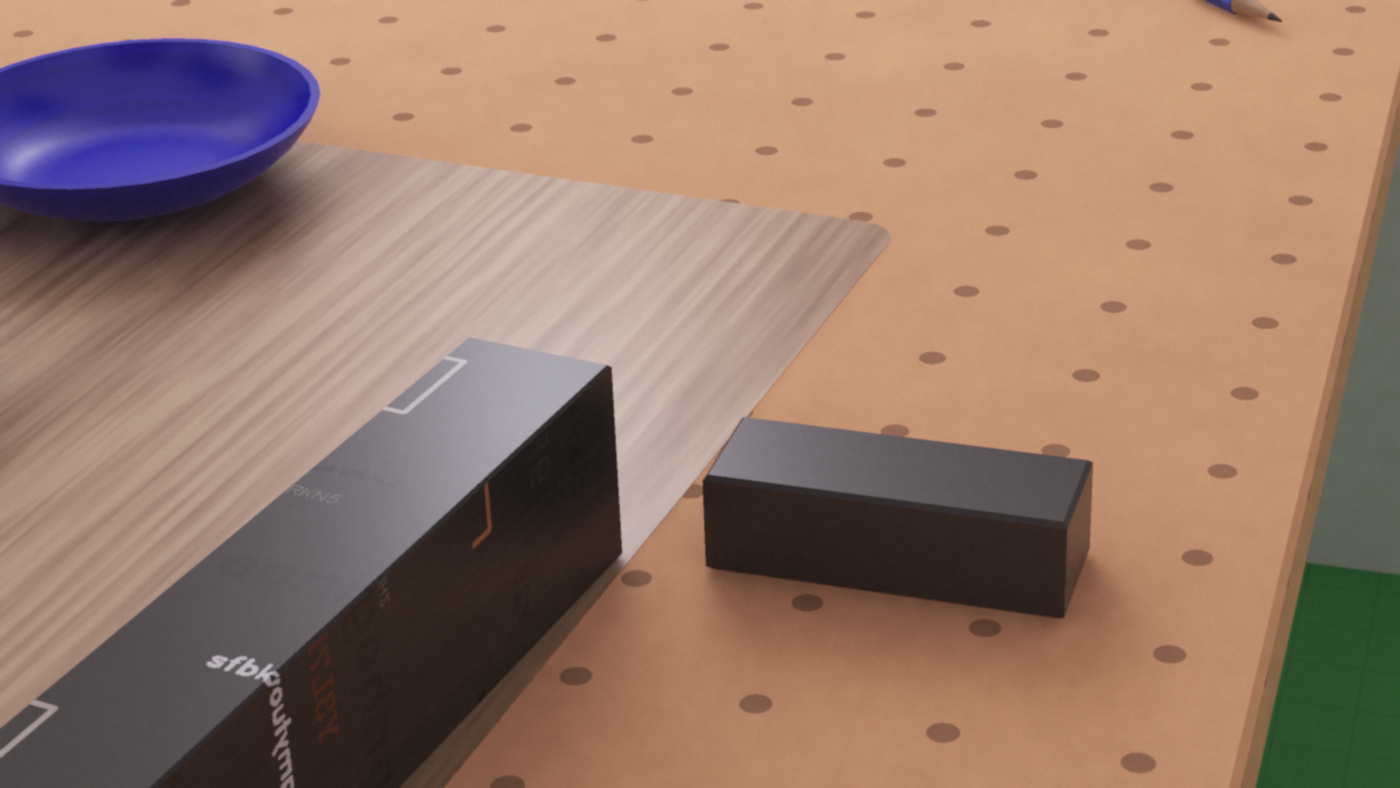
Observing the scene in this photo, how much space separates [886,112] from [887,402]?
19.4 cm

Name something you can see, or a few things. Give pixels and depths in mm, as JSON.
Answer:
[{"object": "bowl", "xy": [145, 125], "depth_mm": 857}]

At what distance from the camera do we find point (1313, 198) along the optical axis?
78.9 centimetres

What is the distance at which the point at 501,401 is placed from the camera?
1.932 ft

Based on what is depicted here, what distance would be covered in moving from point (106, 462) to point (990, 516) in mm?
230

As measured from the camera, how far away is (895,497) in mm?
597

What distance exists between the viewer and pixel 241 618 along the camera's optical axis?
0.515 metres

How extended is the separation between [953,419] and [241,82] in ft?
0.972

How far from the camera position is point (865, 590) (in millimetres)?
610

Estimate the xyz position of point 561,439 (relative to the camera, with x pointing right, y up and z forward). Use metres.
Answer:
(-0.030, -0.010, 0.587)

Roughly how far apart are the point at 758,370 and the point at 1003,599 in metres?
0.130

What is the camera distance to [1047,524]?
1.923 ft

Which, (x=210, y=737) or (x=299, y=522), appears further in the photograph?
(x=299, y=522)

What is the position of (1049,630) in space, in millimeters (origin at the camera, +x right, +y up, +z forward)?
(77, -52, 594)

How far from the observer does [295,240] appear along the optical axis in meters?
0.788

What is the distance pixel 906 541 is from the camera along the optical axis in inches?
23.60

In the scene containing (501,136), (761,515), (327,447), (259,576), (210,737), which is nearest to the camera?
(210,737)

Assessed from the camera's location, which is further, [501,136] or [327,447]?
[501,136]
